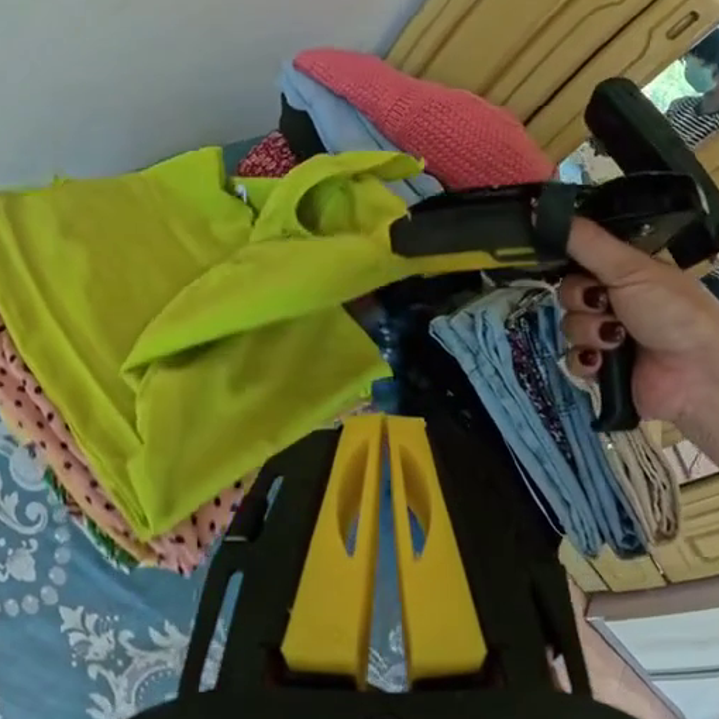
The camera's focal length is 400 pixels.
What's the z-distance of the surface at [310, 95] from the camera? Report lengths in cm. 50 cm.
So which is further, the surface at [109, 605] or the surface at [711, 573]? The surface at [711, 573].
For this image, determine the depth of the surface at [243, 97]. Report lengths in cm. 65 cm.
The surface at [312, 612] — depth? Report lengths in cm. 6 cm.
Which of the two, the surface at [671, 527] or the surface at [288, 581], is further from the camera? The surface at [671, 527].
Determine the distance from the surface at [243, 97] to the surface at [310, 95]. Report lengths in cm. 23 cm.
